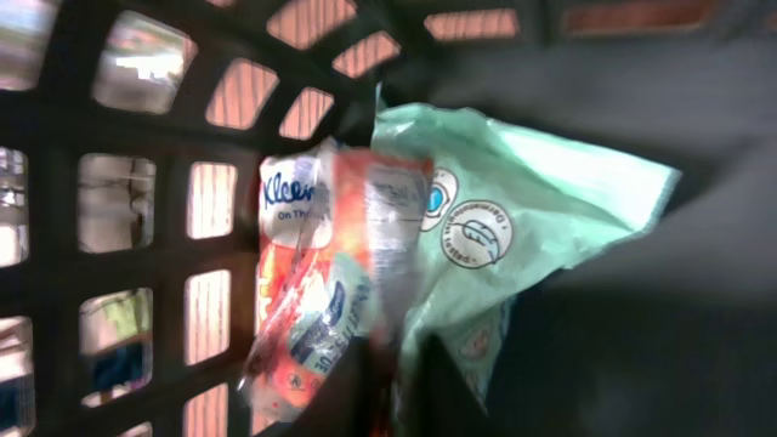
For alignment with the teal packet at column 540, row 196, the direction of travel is right.
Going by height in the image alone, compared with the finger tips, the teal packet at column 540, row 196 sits higher.
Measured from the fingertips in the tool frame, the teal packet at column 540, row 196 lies 3.7 cm right, 3.6 cm up and 1.7 cm forward.
